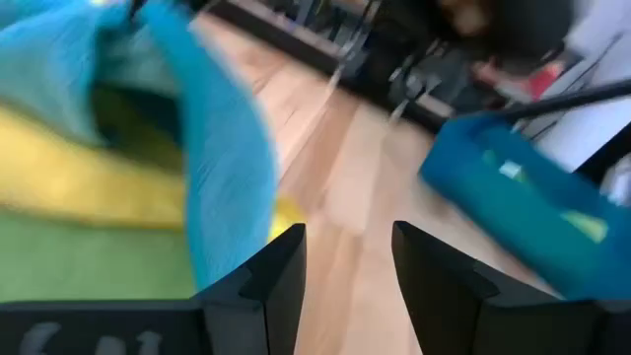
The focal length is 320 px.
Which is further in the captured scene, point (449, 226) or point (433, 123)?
point (433, 123)

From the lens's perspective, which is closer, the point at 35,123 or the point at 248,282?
the point at 248,282

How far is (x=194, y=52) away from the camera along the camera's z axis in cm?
9.5

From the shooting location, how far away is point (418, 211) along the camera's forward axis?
0.317 m

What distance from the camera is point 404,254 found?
0.093 meters

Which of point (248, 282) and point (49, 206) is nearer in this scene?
point (248, 282)

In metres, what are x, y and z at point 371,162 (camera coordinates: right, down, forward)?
(0.058, -0.020, 0.353)

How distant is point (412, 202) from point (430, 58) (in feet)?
0.788

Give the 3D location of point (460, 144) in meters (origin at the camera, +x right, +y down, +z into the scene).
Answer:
(0.149, -0.038, 0.332)

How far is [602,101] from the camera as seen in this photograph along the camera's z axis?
418 mm

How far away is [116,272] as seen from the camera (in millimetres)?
148

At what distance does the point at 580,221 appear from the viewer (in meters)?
0.390

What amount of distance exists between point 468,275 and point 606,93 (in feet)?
1.658

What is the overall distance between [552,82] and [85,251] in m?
2.334

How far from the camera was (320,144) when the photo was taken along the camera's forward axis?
1.097ft

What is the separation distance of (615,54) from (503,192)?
2.867m

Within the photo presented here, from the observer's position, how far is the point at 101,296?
139 millimetres

